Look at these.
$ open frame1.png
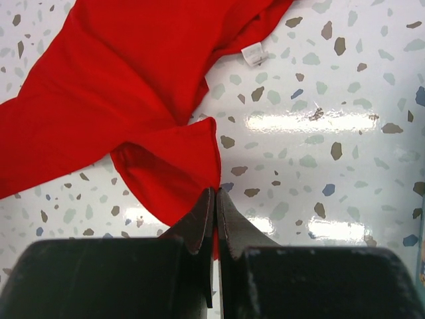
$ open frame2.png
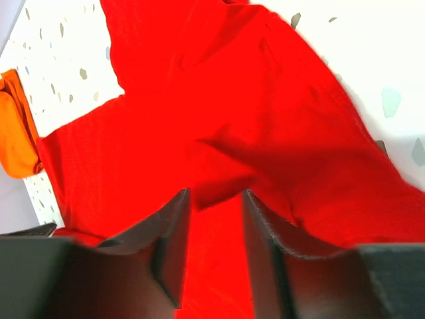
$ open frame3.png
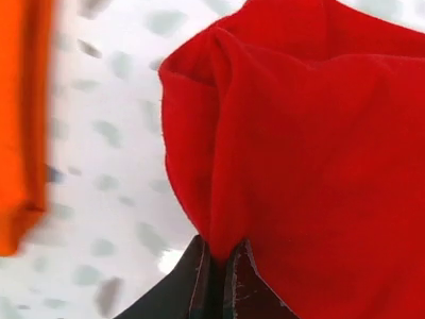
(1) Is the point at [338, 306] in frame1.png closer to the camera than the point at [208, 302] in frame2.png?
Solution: yes
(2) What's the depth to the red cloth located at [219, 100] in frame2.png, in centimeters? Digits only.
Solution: 21.5
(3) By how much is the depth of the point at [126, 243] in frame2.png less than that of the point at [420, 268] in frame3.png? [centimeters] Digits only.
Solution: 11.0
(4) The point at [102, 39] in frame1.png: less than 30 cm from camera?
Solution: no
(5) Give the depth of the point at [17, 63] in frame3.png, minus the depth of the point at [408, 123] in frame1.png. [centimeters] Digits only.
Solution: -5.9
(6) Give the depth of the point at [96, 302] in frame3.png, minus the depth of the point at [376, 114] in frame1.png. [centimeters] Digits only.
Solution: -4.2
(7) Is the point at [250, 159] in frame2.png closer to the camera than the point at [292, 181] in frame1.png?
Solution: yes
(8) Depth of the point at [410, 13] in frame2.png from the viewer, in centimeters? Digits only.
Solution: 13.2
